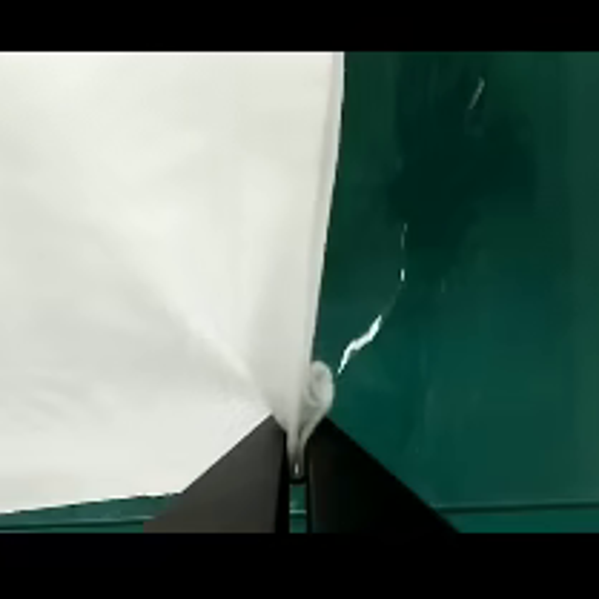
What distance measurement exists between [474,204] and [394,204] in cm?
2.7

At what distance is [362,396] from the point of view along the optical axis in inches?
10.46

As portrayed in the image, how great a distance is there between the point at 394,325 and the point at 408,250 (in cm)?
3.0

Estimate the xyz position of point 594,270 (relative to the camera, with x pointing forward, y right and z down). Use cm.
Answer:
(23.3, 10.1, -1.0)

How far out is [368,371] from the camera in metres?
0.261

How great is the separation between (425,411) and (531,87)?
4.89 inches

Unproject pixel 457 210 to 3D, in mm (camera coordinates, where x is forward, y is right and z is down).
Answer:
(231, 54, -30)

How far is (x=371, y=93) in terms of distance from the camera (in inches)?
8.62

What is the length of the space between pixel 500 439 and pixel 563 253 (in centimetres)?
8.0

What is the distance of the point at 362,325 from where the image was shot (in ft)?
0.829

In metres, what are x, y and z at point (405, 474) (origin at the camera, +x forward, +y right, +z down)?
(0.278, 0.045, 0.074)

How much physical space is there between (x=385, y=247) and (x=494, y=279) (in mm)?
40

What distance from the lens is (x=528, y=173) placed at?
0.731 ft

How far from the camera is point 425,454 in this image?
0.273 meters

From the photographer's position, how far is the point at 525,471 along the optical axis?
0.270 meters

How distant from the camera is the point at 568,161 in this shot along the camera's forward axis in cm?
22.0

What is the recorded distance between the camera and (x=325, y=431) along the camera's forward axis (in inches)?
5.79
